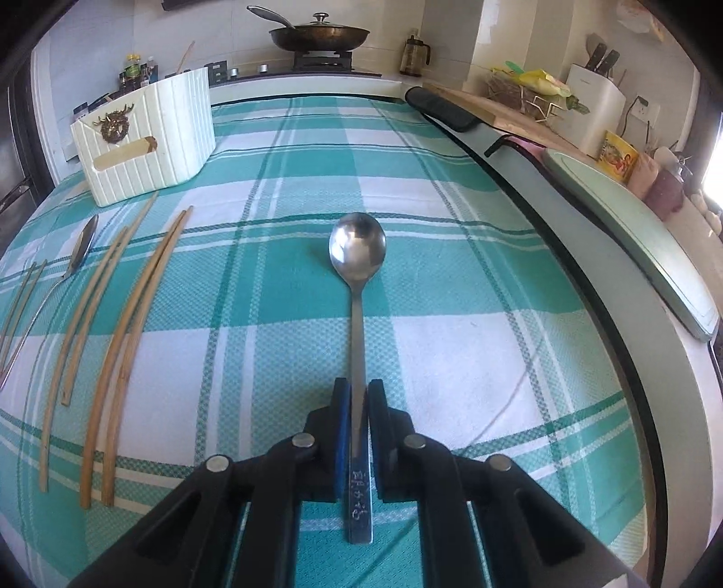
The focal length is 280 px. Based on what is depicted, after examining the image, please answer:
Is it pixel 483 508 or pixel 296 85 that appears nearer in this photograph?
pixel 483 508

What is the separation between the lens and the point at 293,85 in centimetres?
48.6

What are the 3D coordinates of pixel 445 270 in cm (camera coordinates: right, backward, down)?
(6.0, -18.1, -2.9)

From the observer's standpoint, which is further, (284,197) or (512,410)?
(284,197)

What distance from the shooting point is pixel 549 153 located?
0.657 feet

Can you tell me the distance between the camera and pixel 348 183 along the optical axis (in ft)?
0.791

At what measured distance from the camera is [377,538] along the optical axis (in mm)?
87

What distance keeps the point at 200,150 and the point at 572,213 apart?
1.273 feet

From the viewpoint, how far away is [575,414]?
0.120 meters

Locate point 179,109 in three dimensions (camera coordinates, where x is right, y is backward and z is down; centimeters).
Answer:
(-17.6, -17.5, -20.1)

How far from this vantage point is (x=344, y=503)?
0.096 meters

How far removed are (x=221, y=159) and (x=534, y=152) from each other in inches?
14.18

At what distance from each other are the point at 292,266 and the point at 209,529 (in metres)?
0.152

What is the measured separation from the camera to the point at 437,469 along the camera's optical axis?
6.3cm

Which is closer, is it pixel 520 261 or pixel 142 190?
pixel 520 261

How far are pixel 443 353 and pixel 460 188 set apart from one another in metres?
0.203

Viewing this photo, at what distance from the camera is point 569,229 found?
18.8 centimetres
